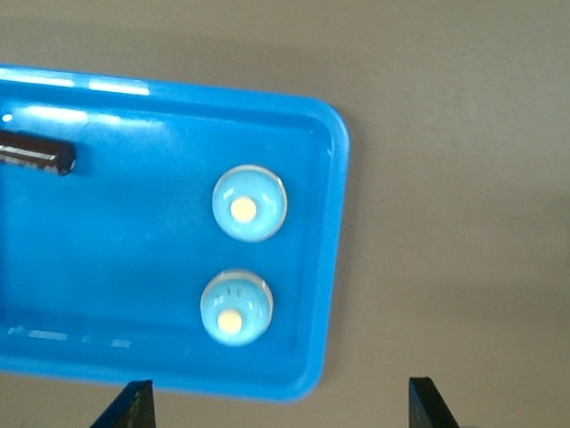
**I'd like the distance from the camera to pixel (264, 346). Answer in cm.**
Around 40.8 cm.

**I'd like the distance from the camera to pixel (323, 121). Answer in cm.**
Around 34.4 cm.

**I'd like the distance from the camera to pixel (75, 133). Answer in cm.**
Around 39.0 cm.

